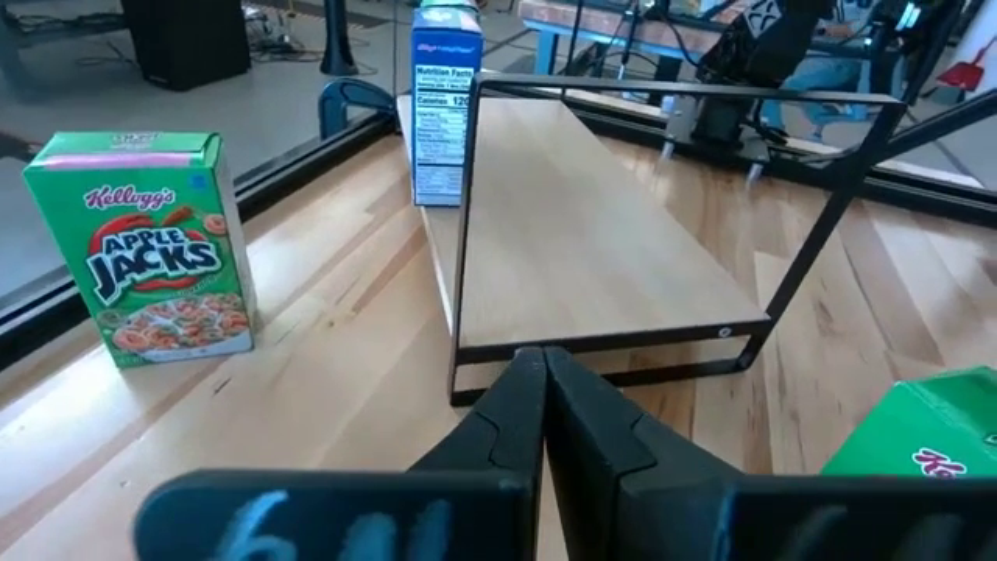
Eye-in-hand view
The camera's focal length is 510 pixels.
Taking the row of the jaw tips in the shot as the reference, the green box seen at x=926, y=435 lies below it.
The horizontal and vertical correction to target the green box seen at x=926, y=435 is 12.7 cm to the right and 4.6 cm down.
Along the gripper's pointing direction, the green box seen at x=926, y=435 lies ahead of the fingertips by 4.0 cm.
